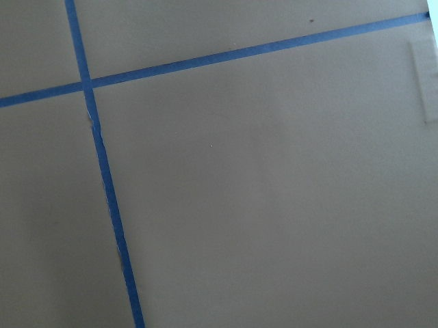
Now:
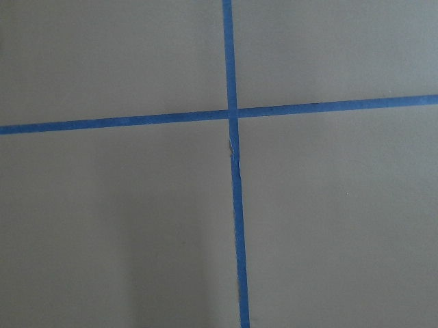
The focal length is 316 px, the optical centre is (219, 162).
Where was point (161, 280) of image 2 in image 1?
[39, 265]
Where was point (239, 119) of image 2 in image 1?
[94, 89]
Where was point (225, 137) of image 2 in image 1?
[82, 109]
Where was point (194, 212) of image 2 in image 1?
[62, 190]
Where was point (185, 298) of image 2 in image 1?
[66, 279]
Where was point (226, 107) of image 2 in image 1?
[78, 79]
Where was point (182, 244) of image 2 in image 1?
[55, 225]
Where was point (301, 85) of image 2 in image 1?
[150, 48]
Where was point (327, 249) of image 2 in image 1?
[200, 203]
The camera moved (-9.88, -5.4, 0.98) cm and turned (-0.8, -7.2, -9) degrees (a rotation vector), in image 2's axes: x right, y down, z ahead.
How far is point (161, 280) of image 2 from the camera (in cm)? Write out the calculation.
Same point in image 1: (39, 265)
Lens distortion: small
Without the rotation = (39, 265) rotated by (0.8, 7.2, 9) degrees = (76, 229)
Shift in x = 76 - 161 = -85 px
Pixels from centre = 76 - 219 = -143 px
Depth = (focal length * move right - pixels from centre * move ahead) / shift = (316 * (-9.88) - (-143) * 0.98) / (-85) = (-3122.08 - (-140.14)) / (-85) = -2981.94 / (-85) = 35.1 cm
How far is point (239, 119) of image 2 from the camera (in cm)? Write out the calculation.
Same point in image 1: (94, 89)
Lens distortion: small
Without the rotation = (94, 89) rotated by (0.8, 7.2, 9) degrees = (150, 72)
Shift in x = 150 - 239 = -89 px
Pixels from centre = 150 - 219 = -69 px
Depth = (focal length * move right - pixels from centre * move ahead) / shift = (316 * (-9.88) - (-69) * 0.98) / (-89) = (-3122.08 - (-67.62)) / (-89) = -3054.46 / (-89) = 34.3 cm
